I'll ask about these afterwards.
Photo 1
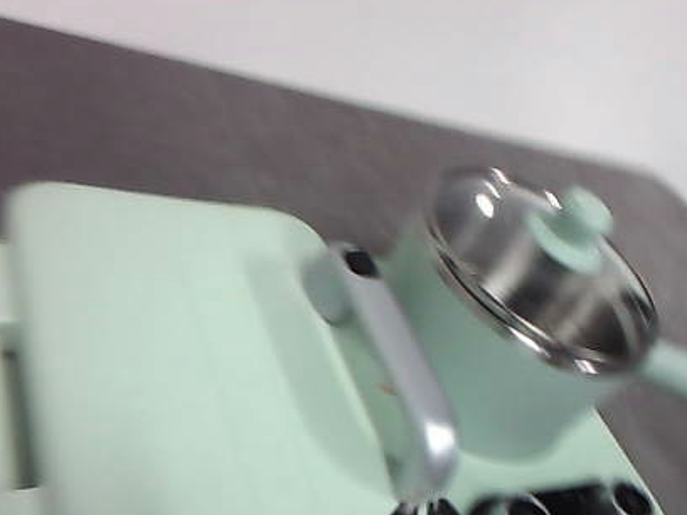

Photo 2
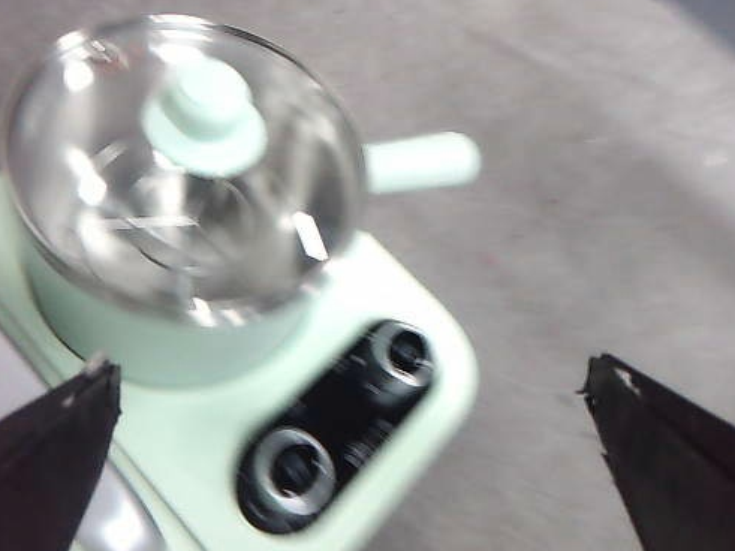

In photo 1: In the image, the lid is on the right.
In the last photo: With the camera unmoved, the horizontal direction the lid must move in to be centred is right.
